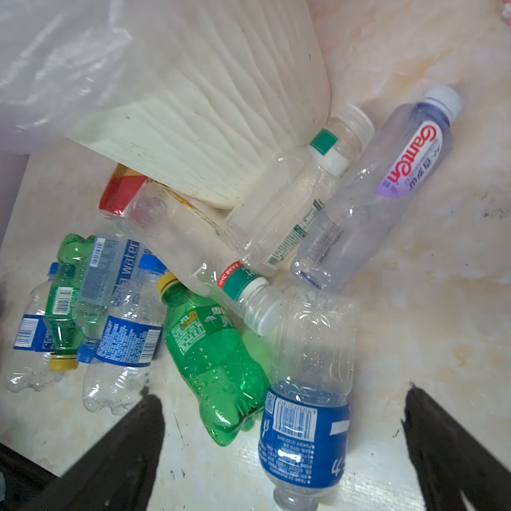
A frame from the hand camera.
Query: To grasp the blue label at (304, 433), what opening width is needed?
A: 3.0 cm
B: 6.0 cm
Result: B: 6.0 cm
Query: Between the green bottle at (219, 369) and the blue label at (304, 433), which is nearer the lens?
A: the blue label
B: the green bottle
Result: A: the blue label
